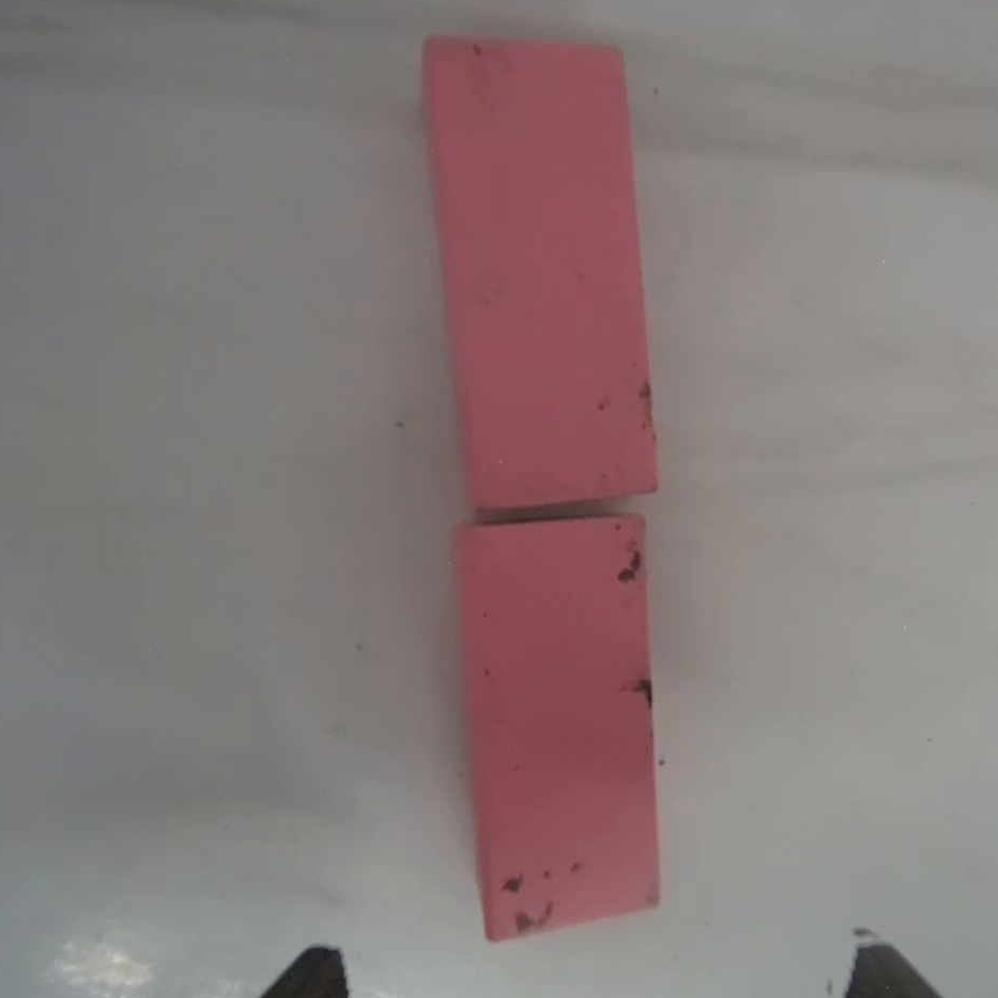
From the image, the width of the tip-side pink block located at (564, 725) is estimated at 0.028 m.
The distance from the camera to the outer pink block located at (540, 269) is 0.101 m.
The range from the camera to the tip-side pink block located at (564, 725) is 0.109 m.
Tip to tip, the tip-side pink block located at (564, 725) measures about 0.059 m.
